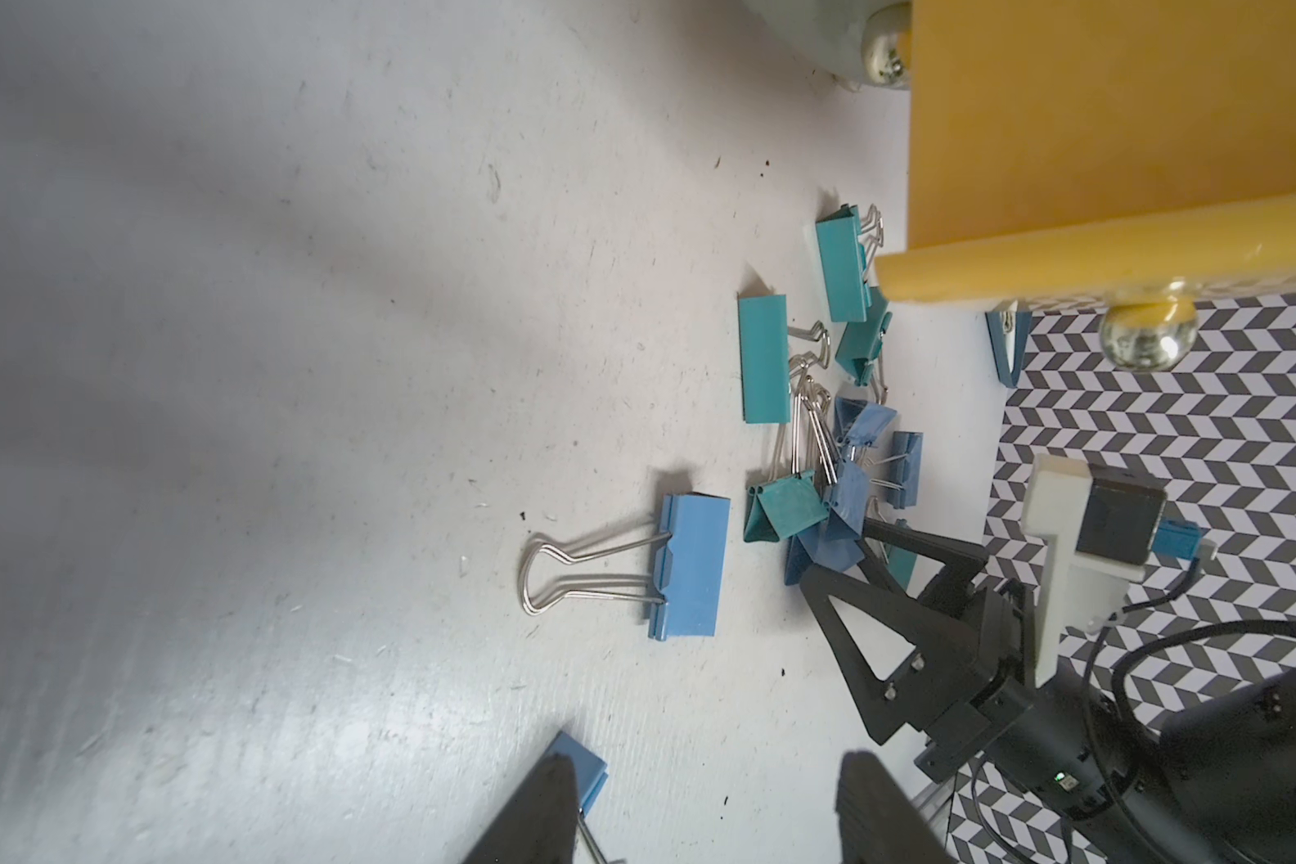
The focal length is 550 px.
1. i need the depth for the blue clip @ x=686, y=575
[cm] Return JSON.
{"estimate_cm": 20.9}
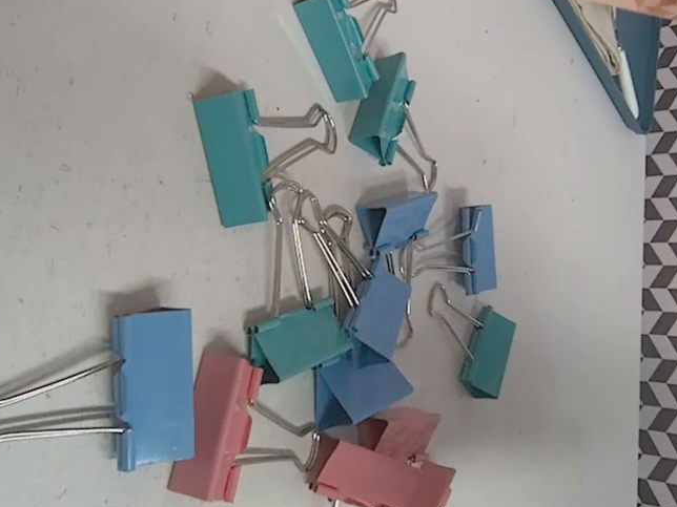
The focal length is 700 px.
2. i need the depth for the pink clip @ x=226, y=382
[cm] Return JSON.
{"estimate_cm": 28.0}
